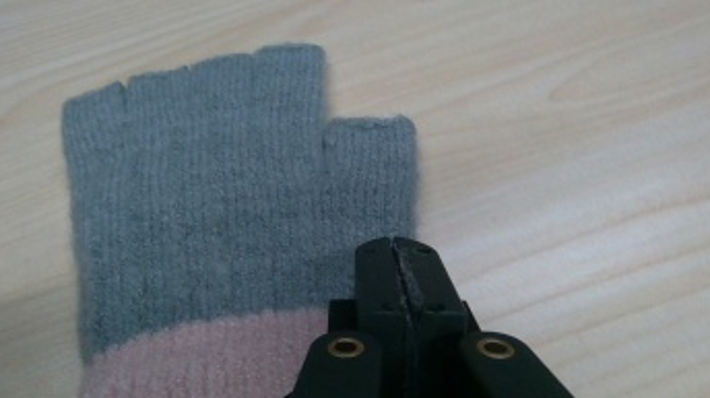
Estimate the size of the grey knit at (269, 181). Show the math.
Physical span ≈ 10.9 cm
Edges: (75, 225), (413, 150)
Span in the image = sqrt((413 - 75)^2 + (225 - 150)^2) = 346 px
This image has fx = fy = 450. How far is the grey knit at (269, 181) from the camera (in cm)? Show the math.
Distance from the camera = focal length * physical span / span in the image = 450 * 10.9 / 346 = 14.2 cm
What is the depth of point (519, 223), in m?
0.132
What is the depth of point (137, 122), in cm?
15.2
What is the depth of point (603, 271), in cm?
12.4
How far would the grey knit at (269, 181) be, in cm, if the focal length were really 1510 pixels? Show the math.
Distance from the camera = focal length * physical span / span in the image = 1510 * 10.9 / 346 = 47.6 cm
